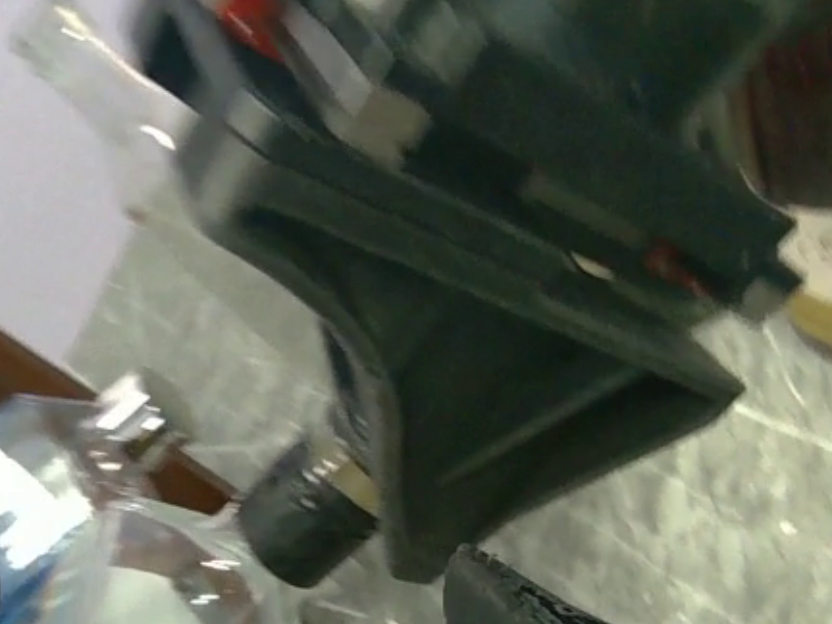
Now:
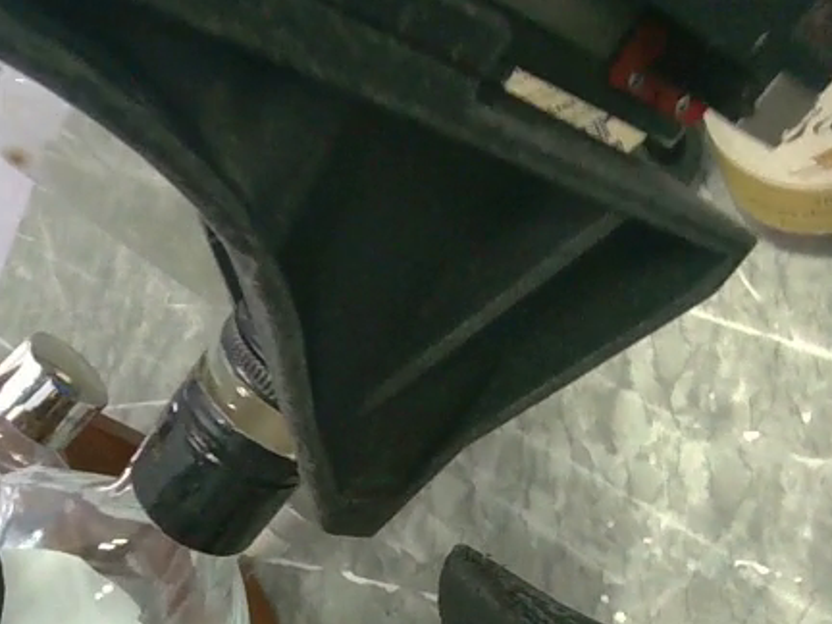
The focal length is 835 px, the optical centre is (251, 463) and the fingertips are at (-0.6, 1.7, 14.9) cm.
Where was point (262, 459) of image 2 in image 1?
[350, 512]
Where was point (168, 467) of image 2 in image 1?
[272, 509]
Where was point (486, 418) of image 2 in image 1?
[532, 498]
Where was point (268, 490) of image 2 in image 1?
[347, 538]
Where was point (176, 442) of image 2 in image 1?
[281, 490]
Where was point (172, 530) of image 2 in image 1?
[265, 560]
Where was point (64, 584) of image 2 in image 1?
[148, 599]
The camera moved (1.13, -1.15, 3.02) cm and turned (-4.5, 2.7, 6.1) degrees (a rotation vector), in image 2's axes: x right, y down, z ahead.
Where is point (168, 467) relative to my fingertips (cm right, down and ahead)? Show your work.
Same point in image 1: (272, 509)
Lens distortion: small
With the camera's turn undone = (272, 509) rotated by (4.5, -2.7, -6.1) degrees = (234, 443)
Disparity in x = 234 − 168 = 66 px
Pixels from centre = 234 − 251 = -17 px
Depth = (focal length × move right − pixels from centre × move ahead) ÷ disparity = (835 × 1.13 − (-17) × 3.02) ÷ 66 = (943.55 − (-51.34)) ÷ 66 = 994.89 ÷ 66 = 15.1 cm
Right of the camera = (x − centre x) × depth ÷ focal length = (168 − 251) × 15.1 ÷ 835 = -1.5 cm
Down from the camera = (y − centre y) × depth ÷ focal length = (467 − 463) × 15.1 ÷ 835 = 0.1 cm
Offset = (right, down, depth) − fingertips = (-1.5, 0.1, 15.1) − (-0.6, 1.7, 14.9) = (-0.9, -1.6, 0.2) cm
Between the fingers? maybe
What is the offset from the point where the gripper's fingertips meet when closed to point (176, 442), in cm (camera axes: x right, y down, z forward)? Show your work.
Same point in image 1: (281, 490)
Lens distortion: small
With the camera's turn undone = (281, 490) rotated by (4.5, -2.7, -6.1) degrees = (241, 423)
Disparity in x = 241 − 176 = 65 px
Pixels from centre = 241 − 251 = -10 px
Depth = (focal length × move right − pixels from centre × move ahead) ÷ disparity = (835 × 1.13 − (-10) × 3.02) ÷ 65 = (943.55 − (-30.2)) ÷ 65 = 973.75 ÷ 65 = 15.0 cm
Right of the camera = (x − centre x) × depth ÷ focal length = (176 − 251) × 15.0 ÷ 835 = -1.3 cm
Down from the camera = (y − centre y) × depth ÷ focal length = (442 − 463) × 15.0 ÷ 835 = -0.4 cm
Offset = (right, down, depth) − fingertips = (-1.3, -0.4, 15.0) − (-0.6, 1.7, 14.9) = (-0.7, -2.1, 0.1) cm
Between the fingers? no
